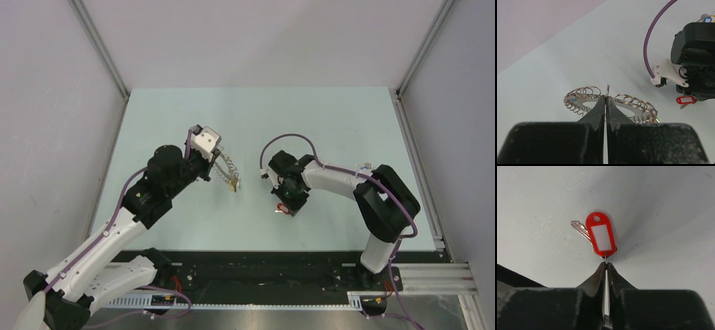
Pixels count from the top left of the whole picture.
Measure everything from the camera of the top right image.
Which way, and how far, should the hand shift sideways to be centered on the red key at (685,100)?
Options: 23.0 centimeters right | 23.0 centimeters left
23.0 centimeters right
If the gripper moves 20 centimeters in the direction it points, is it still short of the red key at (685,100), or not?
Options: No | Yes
No
